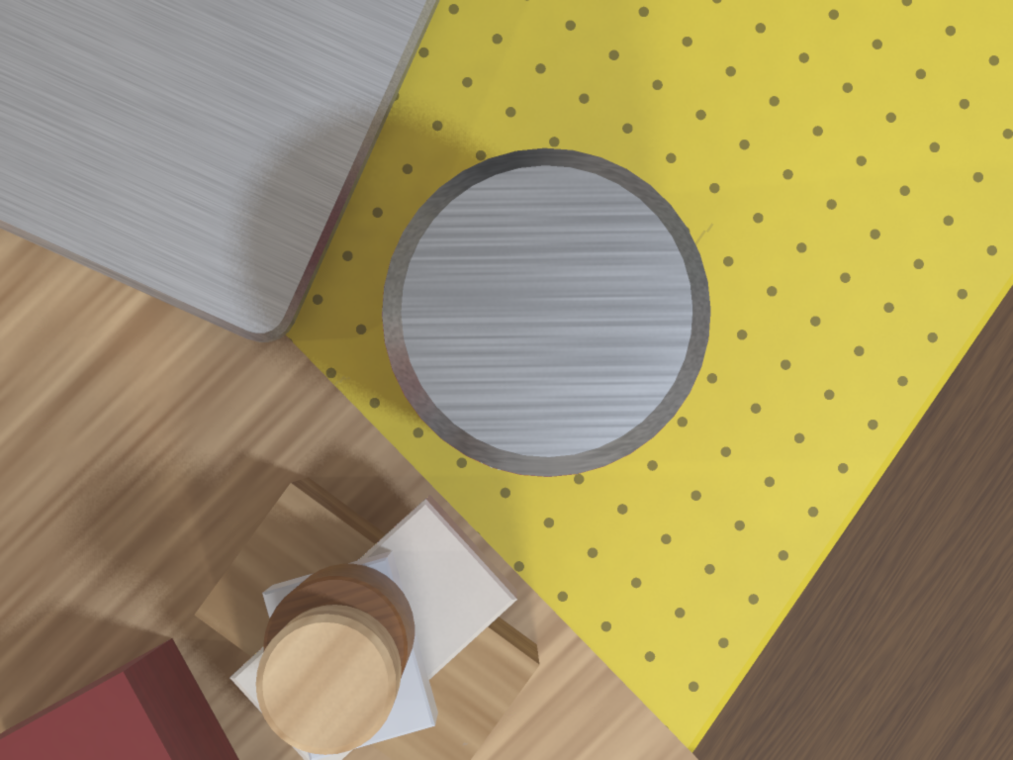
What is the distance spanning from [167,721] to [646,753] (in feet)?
0.417

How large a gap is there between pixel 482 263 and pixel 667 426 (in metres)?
0.135

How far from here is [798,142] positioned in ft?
1.786

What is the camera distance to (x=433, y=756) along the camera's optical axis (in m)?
0.498

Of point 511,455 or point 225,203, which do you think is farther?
point 225,203

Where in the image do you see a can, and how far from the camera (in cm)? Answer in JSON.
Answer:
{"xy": [546, 312], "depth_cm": 42.2}

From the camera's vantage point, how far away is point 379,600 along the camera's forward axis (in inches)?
16.34

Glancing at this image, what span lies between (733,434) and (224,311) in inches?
5.24

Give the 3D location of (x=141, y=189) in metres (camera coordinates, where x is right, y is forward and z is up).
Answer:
(-0.091, 0.532, 0.048)

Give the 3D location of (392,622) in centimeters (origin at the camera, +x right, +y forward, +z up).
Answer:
(-2.2, 41.5, -4.8)

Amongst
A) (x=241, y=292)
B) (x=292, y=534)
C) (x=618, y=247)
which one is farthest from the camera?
(x=241, y=292)

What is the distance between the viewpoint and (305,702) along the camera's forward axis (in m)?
0.393

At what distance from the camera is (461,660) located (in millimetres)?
498

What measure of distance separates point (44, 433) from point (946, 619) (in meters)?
0.798

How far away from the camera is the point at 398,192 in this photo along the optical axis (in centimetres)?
54.4

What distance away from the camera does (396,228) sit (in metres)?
0.544

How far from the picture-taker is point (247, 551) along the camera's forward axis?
0.499 m

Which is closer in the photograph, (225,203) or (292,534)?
(292,534)
